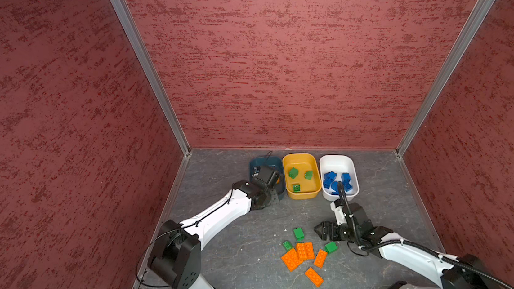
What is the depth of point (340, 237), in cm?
77.8
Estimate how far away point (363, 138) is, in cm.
120.6
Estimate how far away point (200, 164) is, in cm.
118.0
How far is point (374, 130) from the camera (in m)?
1.163
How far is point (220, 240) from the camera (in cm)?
91.6
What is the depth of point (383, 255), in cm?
61.0
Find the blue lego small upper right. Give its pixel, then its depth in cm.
(346, 177), 108.9 cm
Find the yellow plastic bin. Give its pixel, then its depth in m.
(302, 170), 1.133 m
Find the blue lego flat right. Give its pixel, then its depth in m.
(327, 181), 1.066 m
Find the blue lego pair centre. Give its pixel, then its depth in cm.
(328, 178), 104.9 cm
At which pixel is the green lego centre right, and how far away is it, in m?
(299, 234), 0.905 m
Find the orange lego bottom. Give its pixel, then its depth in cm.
(310, 273), 83.1 cm
